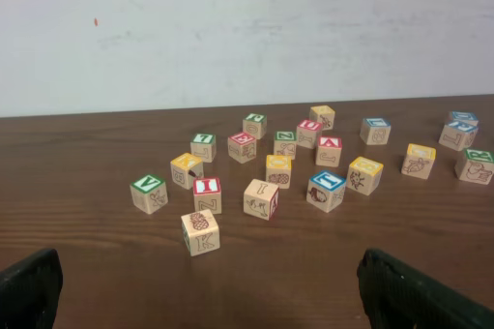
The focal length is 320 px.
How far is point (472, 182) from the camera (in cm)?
37.9
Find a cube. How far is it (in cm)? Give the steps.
Location: (326, 184)
Endpoints: (309, 183), (342, 198)
Apparent span = sqrt((342 - 309)^2 + (198 - 183)^2) = 36 px
Real span: about 4.0 cm
Distance = focal length * real span / apparent span = 320 * 4.0 / 36 = 35.6 cm
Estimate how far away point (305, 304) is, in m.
0.258
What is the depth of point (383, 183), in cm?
38.7
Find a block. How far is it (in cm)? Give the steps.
Location: (259, 194)
Endpoints: (244, 195), (278, 204)
Apparent span = sqrt((278 - 244)^2 + (204 - 195)^2) = 35 px
Real span: about 3.9 cm
Distance = focal length * real span / apparent span = 320 * 3.9 / 35 = 35.7 cm
